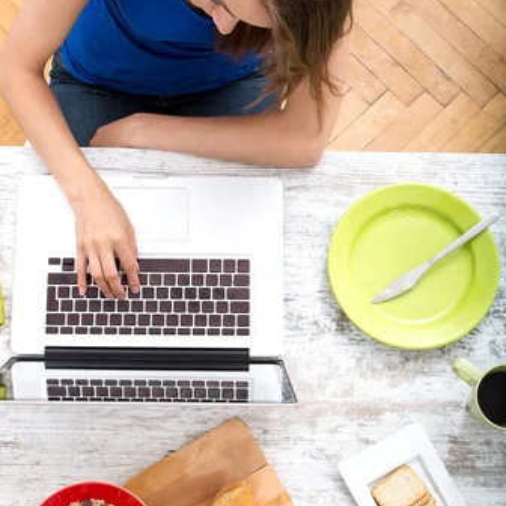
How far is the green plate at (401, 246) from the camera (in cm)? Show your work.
Edge pixels: (326, 266), (500, 266)
Real size ≈ 23.6 cm
Size in the image = 500 - 326 = 174 px
Focal length ≈ 800 px
Distance = focal length * real size / size in the image = 800 * 23.6 / 174 = 108.5 cm
